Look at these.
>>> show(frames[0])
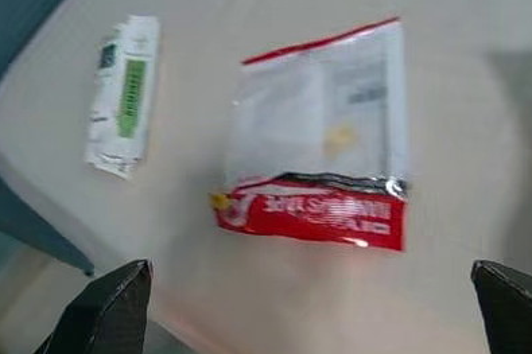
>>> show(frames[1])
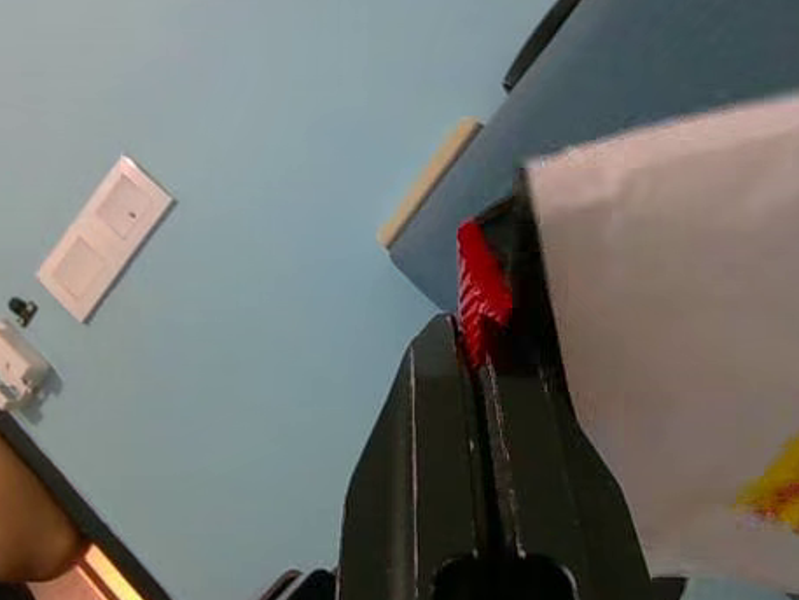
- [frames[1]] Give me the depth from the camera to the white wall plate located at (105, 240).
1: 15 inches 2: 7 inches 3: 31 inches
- 3
